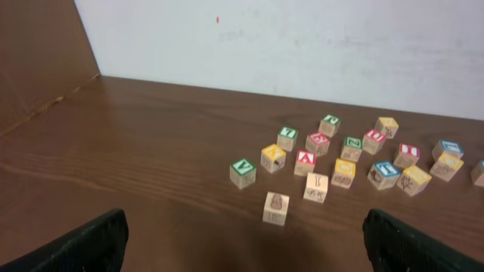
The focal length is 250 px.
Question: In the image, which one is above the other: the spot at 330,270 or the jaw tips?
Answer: the jaw tips

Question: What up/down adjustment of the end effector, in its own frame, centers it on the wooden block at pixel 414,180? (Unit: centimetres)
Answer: down by 14.8 cm

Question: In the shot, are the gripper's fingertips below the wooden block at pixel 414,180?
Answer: yes

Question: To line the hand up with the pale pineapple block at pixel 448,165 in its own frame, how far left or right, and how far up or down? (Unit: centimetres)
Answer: right by 32.7 cm and down by 14.1 cm

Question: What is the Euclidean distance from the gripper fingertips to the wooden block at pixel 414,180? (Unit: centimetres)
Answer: 37.4 cm

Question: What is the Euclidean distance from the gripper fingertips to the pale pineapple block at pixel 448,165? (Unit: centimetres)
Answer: 44.1 cm

